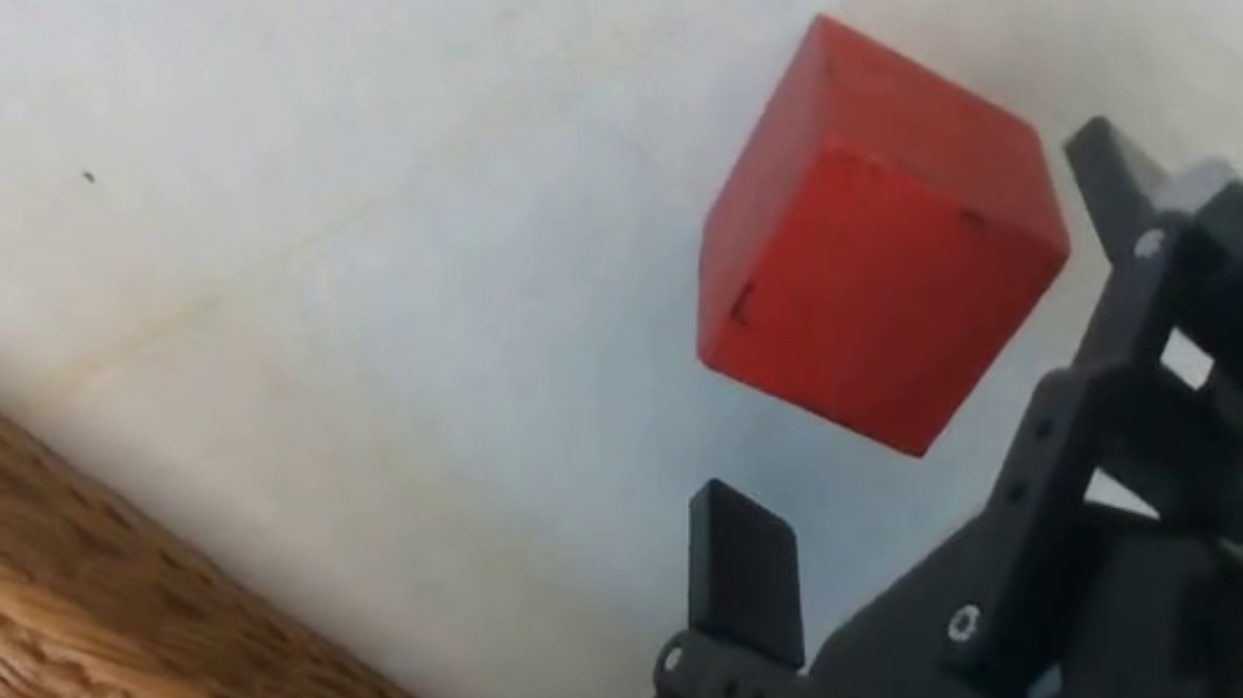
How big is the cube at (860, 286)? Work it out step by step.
True span ~ 6.8 cm
Edges: (798, 403), (965, 91)
Span in pixels = sqrt((965 - 798)**2 + (403 - 91)**2) = 354 px
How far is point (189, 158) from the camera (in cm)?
28.2
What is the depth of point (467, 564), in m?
0.353
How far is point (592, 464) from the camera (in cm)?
33.2
